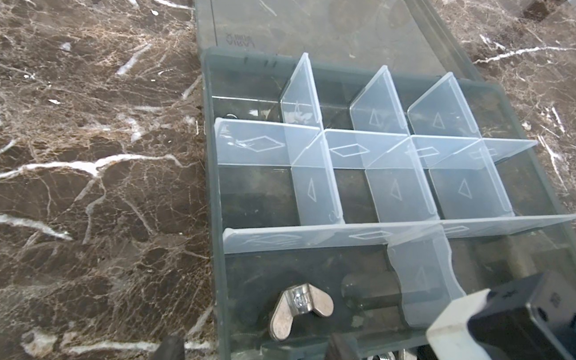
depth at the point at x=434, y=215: 21.4 cm
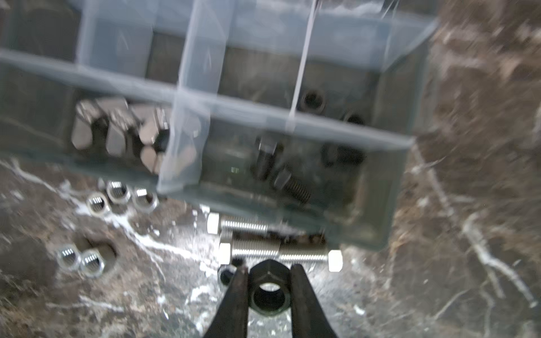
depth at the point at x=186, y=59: 11.9 cm
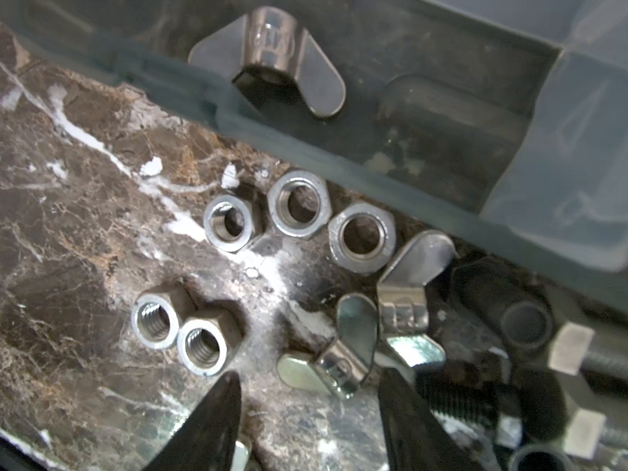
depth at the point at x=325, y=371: 9.9 cm
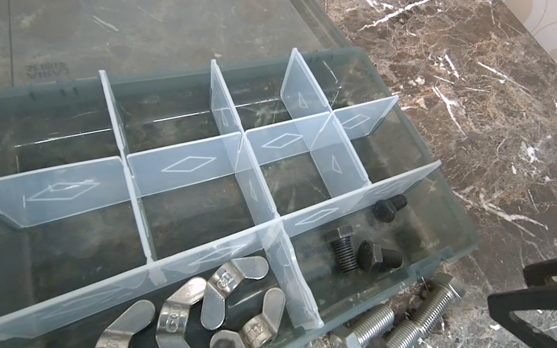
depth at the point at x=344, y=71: 30.7 cm
